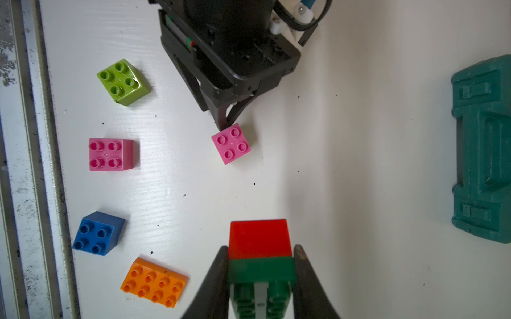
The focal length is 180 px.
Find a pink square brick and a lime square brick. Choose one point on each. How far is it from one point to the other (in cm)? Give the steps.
Pink square brick: at (229, 141), depth ≈ 20.3 cm
Lime square brick: at (126, 88), depth ≈ 19.1 cm
Gap in the image plane ≈ 12.0 cm
Depth gap = 20.3 - 19.1 = 1.2 cm
Straight-line distance = √(gap in the image plane² + depth gap²) = √(12.0² + 1.2²) = 12.1 cm
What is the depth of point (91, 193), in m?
0.205
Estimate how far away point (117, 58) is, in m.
0.204
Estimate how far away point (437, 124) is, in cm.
29.6
